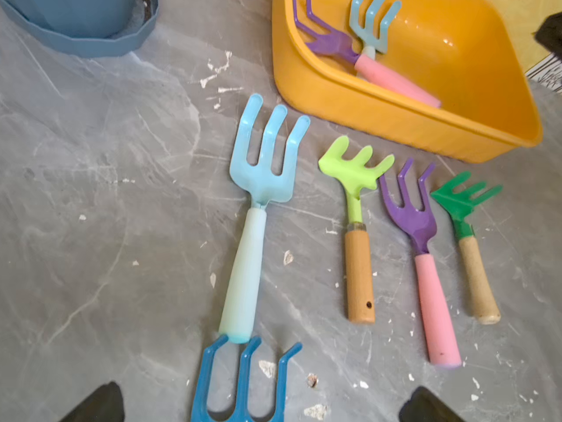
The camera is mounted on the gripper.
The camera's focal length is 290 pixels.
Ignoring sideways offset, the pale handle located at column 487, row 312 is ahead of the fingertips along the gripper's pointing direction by 173 mm.
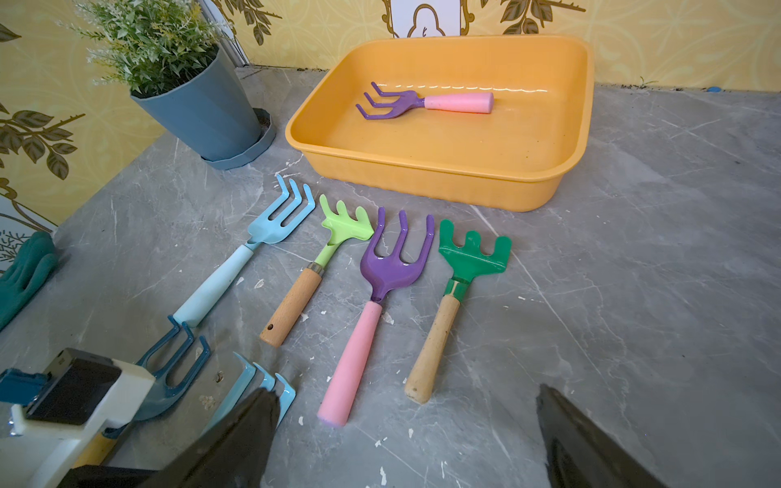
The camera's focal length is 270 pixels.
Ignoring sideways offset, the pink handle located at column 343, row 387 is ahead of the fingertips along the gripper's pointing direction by 98 mm.
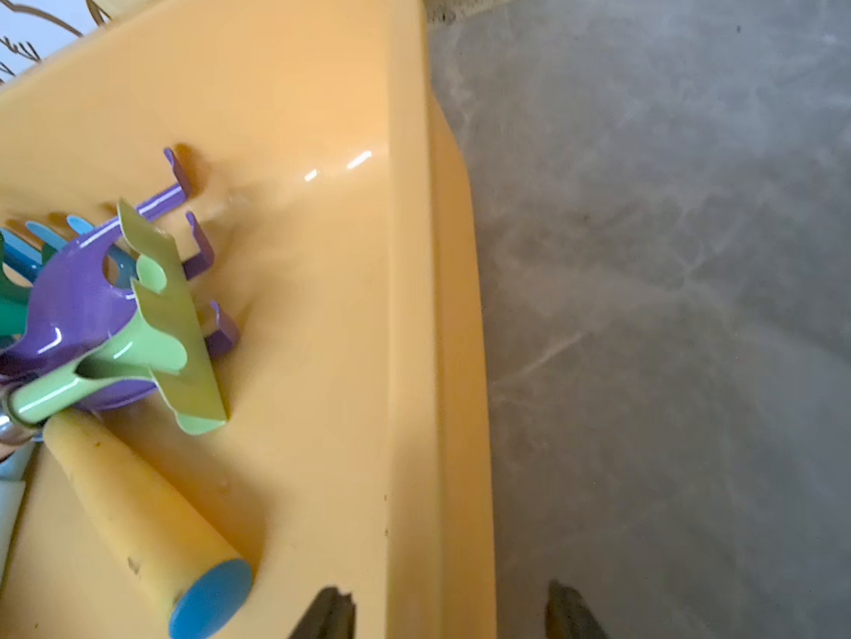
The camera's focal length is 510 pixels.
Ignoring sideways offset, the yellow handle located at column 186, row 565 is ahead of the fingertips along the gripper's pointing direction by 37 mm.
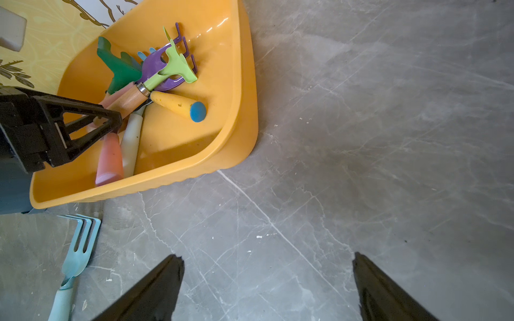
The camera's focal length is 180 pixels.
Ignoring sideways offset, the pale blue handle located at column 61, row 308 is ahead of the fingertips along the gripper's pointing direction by 82 mm.
